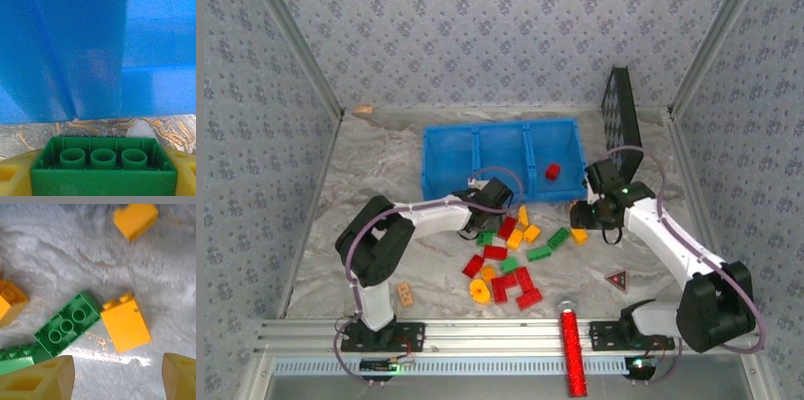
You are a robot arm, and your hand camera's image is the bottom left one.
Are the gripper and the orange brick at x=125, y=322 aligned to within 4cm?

yep

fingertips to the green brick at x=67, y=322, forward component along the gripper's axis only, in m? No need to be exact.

0.09m in the pointing direction.

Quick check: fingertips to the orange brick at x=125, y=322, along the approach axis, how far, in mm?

About 64mm.

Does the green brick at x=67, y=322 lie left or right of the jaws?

Easy: left.

